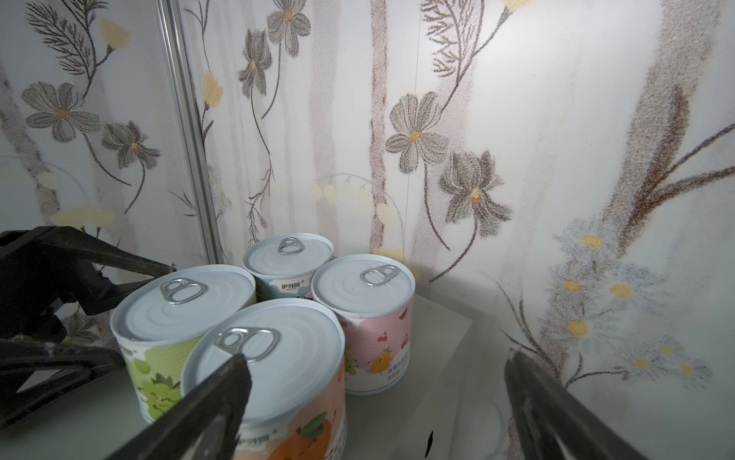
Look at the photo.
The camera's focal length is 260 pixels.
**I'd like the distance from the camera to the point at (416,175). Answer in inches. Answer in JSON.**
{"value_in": 14.5}

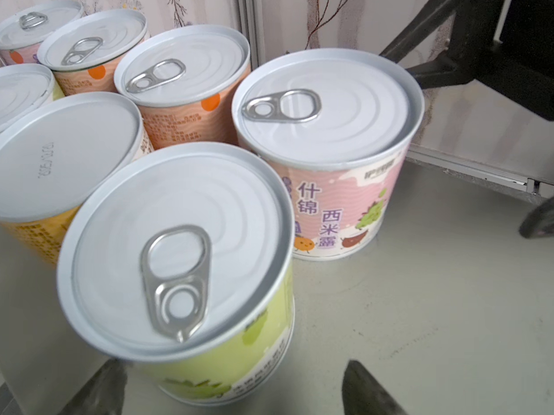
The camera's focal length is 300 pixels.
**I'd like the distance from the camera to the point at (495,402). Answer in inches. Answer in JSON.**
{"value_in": 4.7}

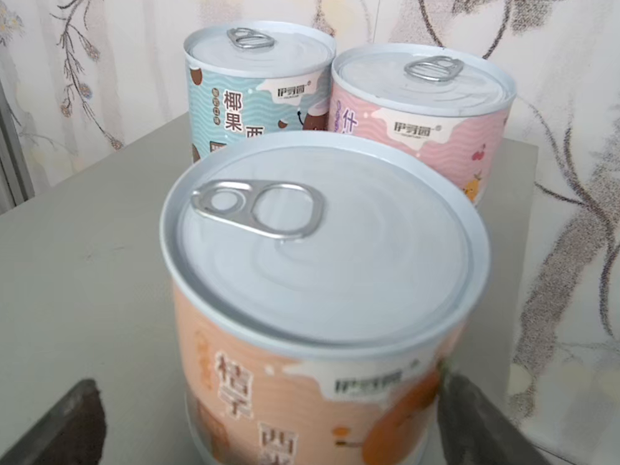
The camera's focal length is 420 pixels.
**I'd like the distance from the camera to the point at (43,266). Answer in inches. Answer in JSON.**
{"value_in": 6.5}

